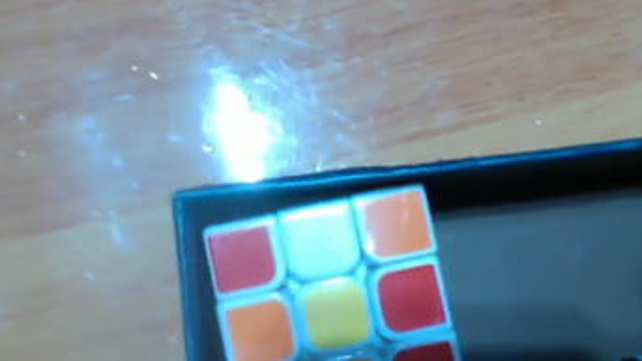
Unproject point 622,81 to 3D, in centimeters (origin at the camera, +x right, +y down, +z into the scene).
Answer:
(9.7, -3.2, 27.4)

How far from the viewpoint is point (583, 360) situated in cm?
26.4

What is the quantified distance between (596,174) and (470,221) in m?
0.040

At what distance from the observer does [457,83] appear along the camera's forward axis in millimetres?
271

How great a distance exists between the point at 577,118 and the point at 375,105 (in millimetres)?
65

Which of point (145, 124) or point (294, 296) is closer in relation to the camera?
point (294, 296)

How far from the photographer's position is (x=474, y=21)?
0.273 metres

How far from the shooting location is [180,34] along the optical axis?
268mm

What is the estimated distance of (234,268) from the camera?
0.201 meters

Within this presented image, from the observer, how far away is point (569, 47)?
27.4 centimetres

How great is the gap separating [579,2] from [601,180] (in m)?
0.059

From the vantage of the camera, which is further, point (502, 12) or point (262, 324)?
point (502, 12)

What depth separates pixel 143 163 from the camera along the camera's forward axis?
264 millimetres

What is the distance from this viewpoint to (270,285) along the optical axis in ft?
0.658

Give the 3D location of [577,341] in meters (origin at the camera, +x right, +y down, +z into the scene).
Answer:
(0.080, 0.050, 0.265)

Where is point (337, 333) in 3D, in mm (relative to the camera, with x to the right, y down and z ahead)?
(4, 35, 195)

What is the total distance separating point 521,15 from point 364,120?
2.42 inches

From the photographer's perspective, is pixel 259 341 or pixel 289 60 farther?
pixel 289 60

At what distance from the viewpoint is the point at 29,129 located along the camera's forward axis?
0.862ft

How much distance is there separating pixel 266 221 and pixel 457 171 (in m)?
0.049
